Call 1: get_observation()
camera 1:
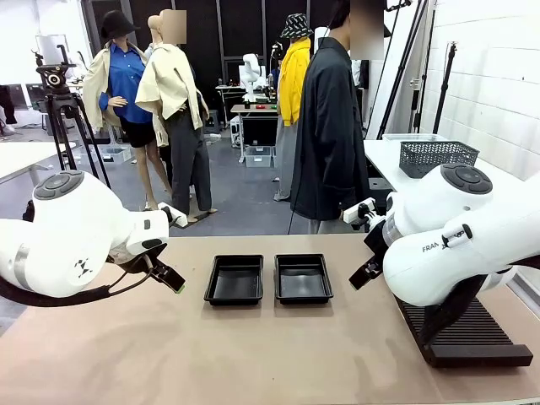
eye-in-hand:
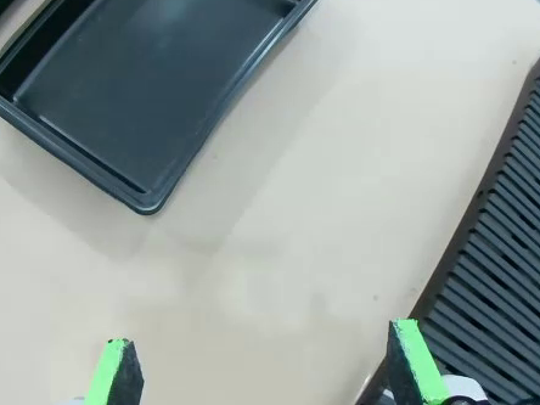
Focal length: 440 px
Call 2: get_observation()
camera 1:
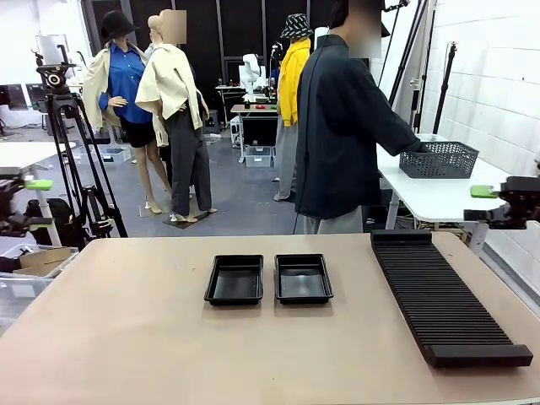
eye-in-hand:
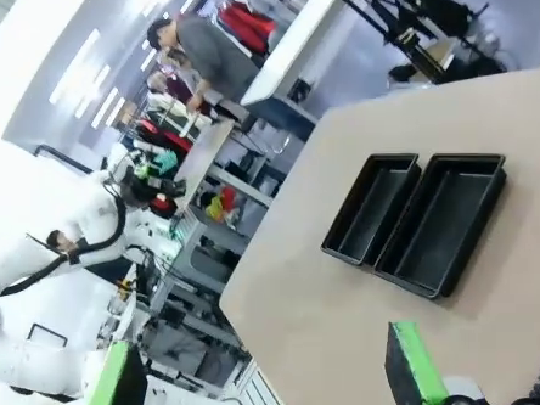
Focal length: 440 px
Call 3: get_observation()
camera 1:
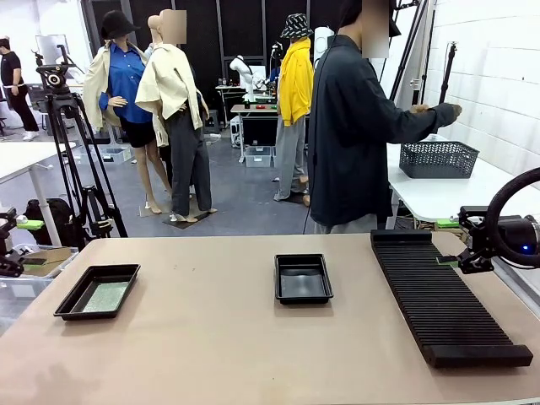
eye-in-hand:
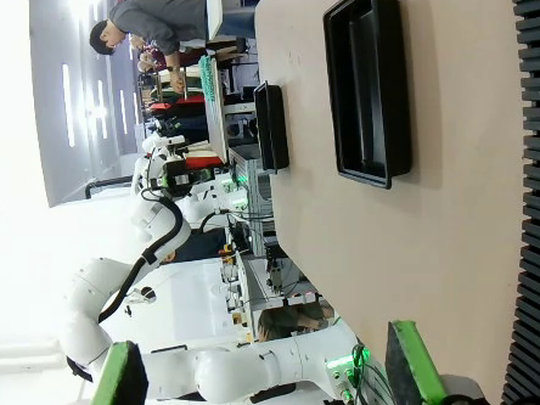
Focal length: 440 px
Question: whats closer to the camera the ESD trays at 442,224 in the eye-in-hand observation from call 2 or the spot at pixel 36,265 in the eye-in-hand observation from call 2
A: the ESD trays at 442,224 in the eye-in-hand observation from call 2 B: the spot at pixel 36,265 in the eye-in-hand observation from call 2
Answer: A

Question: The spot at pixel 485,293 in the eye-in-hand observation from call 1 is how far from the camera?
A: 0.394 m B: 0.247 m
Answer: B

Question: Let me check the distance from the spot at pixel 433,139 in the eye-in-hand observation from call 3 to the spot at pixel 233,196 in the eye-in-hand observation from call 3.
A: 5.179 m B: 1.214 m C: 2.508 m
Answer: C

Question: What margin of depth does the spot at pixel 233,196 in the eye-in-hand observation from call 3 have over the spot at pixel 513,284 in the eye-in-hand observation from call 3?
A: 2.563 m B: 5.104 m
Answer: A

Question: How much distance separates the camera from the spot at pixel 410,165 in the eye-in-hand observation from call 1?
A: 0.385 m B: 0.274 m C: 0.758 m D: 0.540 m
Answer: B

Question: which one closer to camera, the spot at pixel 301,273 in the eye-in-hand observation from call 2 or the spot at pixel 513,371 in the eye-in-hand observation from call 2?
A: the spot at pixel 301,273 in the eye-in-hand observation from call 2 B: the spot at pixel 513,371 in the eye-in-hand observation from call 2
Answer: B

